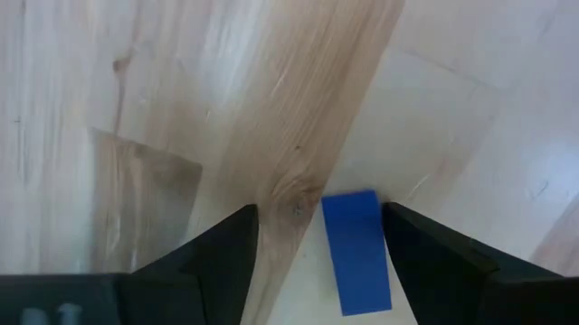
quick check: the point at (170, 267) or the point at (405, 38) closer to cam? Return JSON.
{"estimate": "point at (170, 267)"}
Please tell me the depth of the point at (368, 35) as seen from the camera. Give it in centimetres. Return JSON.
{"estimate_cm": 9.0}
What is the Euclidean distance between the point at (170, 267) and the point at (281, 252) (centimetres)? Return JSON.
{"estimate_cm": 5.9}
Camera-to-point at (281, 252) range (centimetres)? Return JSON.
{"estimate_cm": 11.4}
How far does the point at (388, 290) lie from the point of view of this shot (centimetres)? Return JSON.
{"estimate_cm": 11.0}
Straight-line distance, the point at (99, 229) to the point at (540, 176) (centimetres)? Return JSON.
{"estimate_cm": 16.4}
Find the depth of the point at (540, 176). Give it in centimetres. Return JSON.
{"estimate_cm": 10.3}
